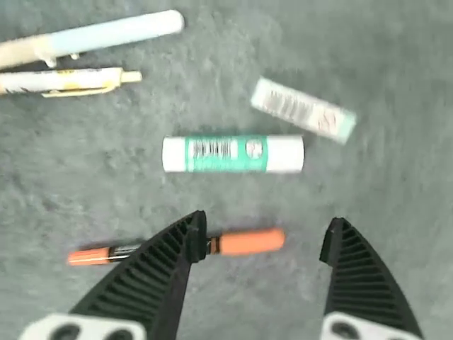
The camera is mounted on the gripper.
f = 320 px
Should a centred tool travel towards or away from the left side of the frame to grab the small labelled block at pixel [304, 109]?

away from

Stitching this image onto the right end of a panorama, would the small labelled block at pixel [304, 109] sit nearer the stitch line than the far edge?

no

